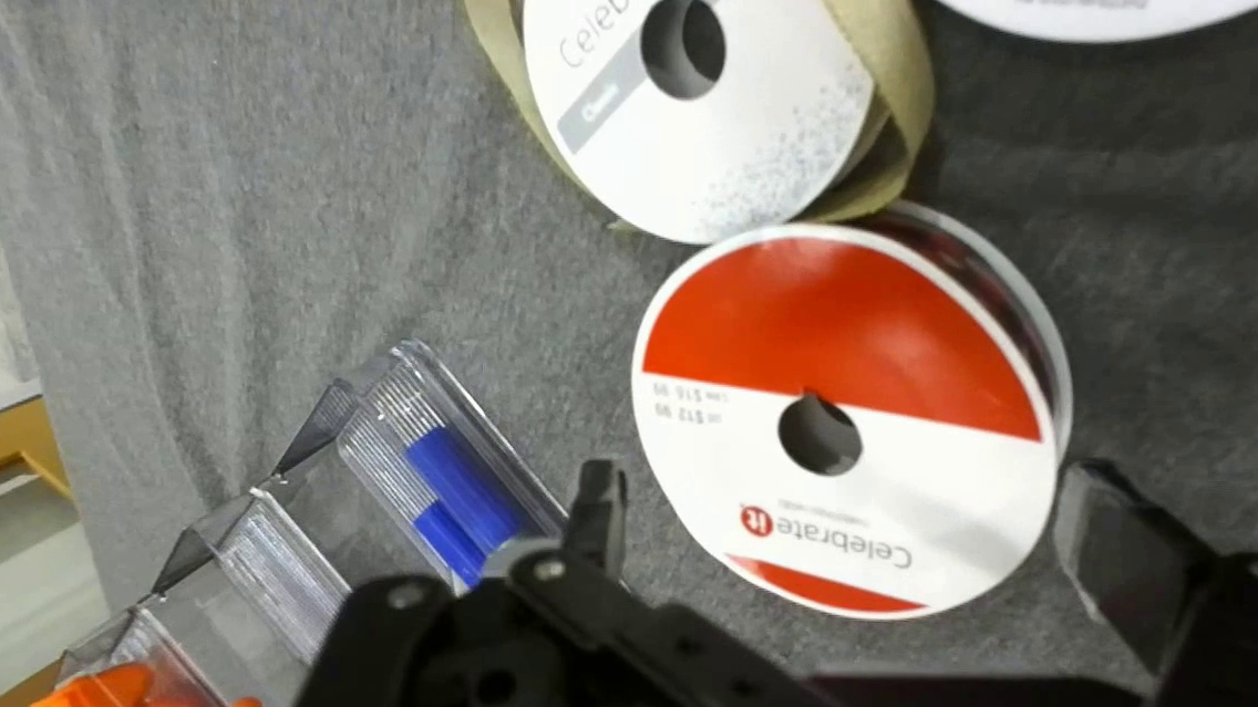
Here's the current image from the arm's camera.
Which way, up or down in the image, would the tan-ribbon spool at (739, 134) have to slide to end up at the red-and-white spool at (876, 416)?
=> down
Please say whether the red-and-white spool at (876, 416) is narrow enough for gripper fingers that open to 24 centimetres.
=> yes
